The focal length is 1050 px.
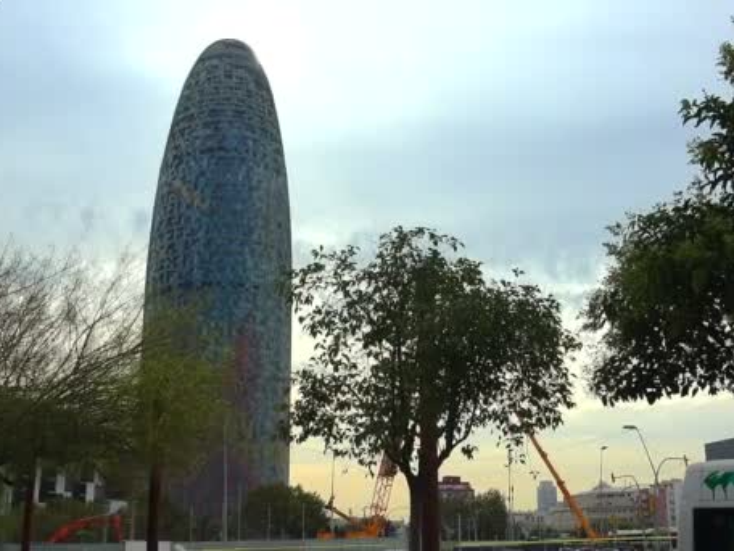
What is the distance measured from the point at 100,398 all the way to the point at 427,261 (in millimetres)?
9005

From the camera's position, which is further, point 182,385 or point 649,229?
point 182,385

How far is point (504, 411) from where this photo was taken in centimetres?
1651

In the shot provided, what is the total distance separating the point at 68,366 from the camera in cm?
2189

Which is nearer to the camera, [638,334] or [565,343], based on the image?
[638,334]

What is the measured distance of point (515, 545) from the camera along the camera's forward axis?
75467 millimetres

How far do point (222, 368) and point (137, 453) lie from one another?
5746 millimetres

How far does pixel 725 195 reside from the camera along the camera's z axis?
29.1ft

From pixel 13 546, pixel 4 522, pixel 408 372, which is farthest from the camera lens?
pixel 13 546

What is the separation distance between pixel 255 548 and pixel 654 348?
57.6m

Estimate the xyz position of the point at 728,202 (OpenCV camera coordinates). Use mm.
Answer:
(3044, -617, 8816)

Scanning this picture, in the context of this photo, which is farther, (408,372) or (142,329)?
(142,329)

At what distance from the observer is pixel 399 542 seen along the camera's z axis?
68545 millimetres

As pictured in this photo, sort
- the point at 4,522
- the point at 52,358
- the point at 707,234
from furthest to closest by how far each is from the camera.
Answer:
the point at 4,522, the point at 52,358, the point at 707,234

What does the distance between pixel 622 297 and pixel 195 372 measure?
18.1 meters

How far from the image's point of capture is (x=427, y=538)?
54.5 ft

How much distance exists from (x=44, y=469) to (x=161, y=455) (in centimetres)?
294

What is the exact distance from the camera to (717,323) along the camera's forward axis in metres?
8.92

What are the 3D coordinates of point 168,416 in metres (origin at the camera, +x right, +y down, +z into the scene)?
(-4.70, 3.33, 24.89)

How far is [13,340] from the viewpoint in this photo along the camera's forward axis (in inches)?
827

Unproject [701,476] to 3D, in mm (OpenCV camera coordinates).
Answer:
(3969, 2382, 12440)

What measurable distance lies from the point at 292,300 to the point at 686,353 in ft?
30.8

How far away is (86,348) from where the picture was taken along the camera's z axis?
22118 mm
